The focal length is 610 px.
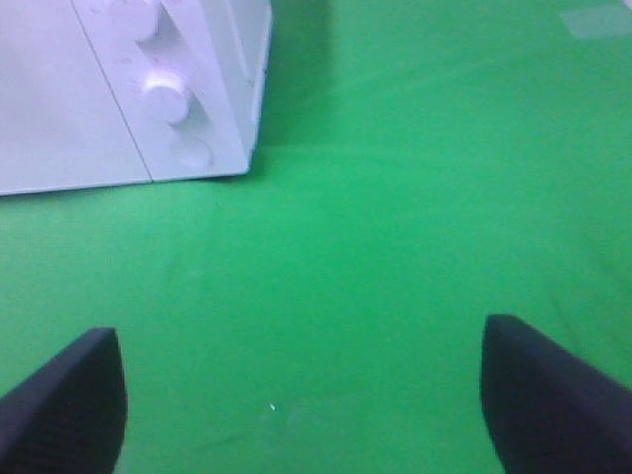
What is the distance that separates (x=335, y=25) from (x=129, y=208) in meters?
0.361

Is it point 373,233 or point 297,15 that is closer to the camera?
point 373,233

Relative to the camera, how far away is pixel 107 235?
0.537 m

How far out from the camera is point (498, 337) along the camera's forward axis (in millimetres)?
116

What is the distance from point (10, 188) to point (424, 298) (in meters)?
0.403

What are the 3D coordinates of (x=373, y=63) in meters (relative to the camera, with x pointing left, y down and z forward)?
(-0.065, -0.195, 0.686)

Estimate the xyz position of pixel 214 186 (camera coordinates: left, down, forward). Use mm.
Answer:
(94, -47, 567)

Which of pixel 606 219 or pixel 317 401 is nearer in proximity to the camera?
pixel 317 401

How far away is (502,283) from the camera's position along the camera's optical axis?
18.38 inches

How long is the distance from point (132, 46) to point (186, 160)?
117mm

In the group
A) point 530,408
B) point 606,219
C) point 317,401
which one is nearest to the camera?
point 530,408

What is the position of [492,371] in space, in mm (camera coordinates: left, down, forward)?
(-31, 24, 113)

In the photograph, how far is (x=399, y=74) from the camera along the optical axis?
0.667m

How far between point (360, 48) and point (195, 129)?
27.7 centimetres

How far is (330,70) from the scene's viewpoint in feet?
2.244

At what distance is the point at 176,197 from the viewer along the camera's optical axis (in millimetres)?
561

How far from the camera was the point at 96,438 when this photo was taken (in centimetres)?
11.4

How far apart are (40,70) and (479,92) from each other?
41.5 cm

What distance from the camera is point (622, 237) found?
48.8cm

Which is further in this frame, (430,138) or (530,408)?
(430,138)

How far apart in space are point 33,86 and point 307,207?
24.9cm

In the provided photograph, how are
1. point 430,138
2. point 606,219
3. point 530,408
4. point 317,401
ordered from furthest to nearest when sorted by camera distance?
point 430,138 → point 606,219 → point 317,401 → point 530,408

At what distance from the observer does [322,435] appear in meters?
0.400
